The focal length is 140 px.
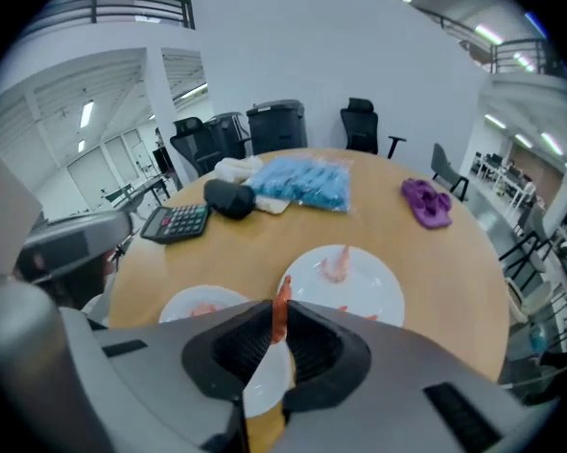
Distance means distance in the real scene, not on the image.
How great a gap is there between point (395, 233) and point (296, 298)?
21.5cm

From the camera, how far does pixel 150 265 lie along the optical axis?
21.8 cm

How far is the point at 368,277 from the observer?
6.66 inches

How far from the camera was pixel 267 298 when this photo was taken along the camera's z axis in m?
0.170

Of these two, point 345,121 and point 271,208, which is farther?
point 345,121

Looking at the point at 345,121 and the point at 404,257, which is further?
the point at 345,121

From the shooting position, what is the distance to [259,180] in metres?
0.336

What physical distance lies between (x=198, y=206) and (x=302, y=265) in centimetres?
29.0

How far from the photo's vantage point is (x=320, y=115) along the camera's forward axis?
1560 mm

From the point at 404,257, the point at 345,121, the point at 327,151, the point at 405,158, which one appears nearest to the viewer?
the point at 404,257

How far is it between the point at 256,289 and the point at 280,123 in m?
1.496

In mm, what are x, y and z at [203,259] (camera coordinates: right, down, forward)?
(-136, 55, 224)

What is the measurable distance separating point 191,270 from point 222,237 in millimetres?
83

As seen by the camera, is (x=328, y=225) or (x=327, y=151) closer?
(x=328, y=225)

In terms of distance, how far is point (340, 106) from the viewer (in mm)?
1427

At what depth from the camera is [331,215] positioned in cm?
27.9

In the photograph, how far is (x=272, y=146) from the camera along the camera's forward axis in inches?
54.29

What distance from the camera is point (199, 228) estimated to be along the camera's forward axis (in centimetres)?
26.6

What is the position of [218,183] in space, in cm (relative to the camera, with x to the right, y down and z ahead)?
(-14.2, -9.5, 29.4)

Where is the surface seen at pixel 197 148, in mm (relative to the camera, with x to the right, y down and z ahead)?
(-851, -775, 1210)

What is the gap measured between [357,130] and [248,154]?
1327 millimetres

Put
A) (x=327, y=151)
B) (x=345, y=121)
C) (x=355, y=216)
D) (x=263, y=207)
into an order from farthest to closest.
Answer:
(x=345, y=121), (x=327, y=151), (x=263, y=207), (x=355, y=216)

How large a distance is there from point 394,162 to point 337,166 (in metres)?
0.371
